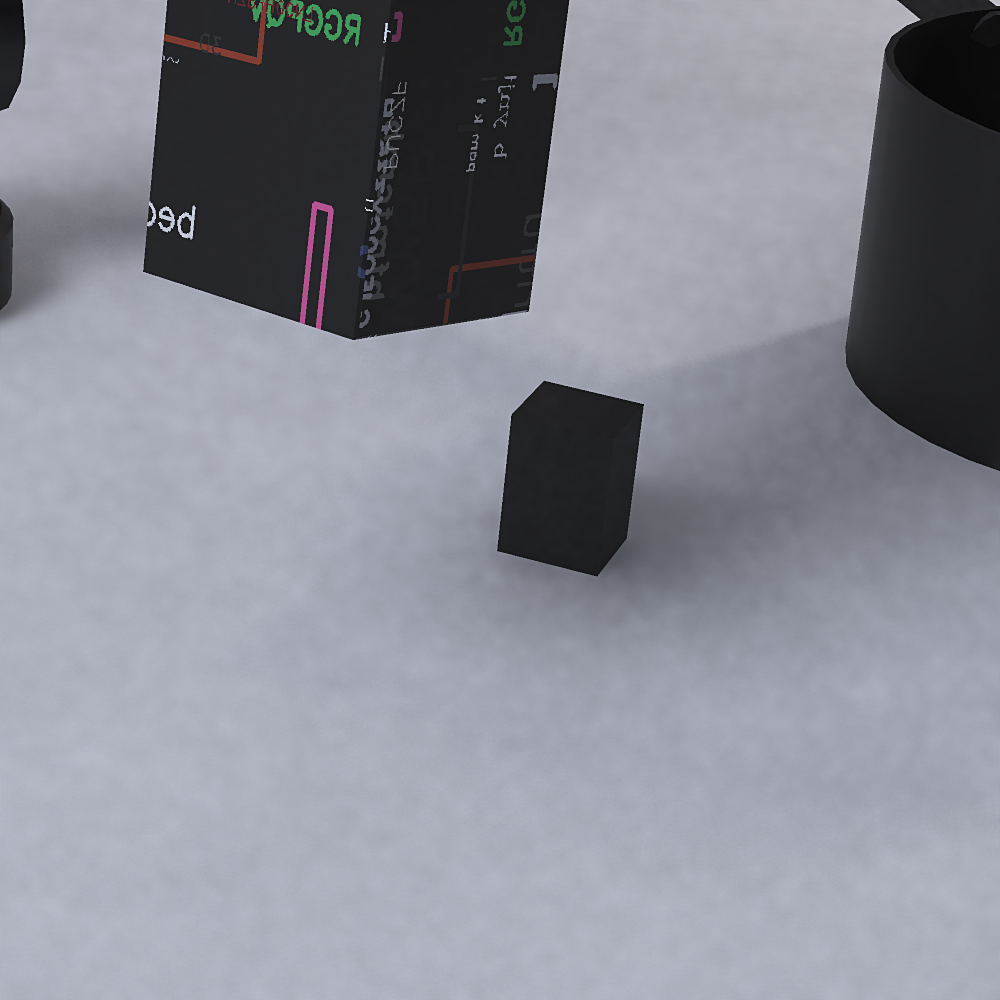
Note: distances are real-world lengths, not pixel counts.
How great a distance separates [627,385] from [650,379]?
11 millimetres

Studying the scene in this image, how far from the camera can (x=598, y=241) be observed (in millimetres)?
1124

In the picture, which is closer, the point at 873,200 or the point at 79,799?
the point at 79,799

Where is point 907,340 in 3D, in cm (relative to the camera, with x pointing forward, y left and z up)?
(97.7, -14.1, 5.5)

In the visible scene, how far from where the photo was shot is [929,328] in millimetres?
966

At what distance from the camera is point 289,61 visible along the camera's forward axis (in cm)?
65.9

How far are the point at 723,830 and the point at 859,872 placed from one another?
1.48 inches

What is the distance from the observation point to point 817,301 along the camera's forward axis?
1.088 metres

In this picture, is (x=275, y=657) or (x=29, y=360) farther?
(x=29, y=360)

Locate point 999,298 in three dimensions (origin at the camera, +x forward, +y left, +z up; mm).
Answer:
(939, -167, 67)

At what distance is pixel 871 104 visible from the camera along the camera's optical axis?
1.320m

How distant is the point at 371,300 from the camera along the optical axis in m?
0.660

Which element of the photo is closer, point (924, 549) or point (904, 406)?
point (924, 549)

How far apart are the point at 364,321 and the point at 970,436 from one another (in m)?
0.361

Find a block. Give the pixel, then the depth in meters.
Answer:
(569, 477), 0.854 meters

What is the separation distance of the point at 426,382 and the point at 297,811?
0.927 feet

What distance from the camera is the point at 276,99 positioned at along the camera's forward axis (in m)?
0.664

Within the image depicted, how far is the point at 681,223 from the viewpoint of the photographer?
45.33 inches
